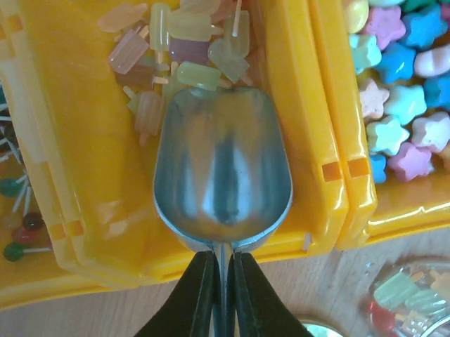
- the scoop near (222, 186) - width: 5.5 cm
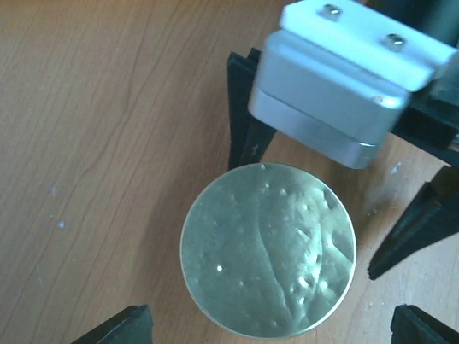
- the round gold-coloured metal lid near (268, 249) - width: 8.1 cm
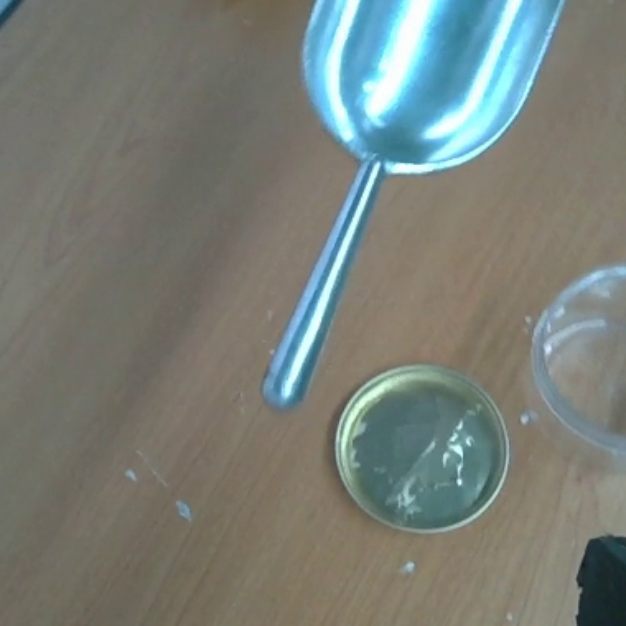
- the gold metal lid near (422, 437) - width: 8.6 cm
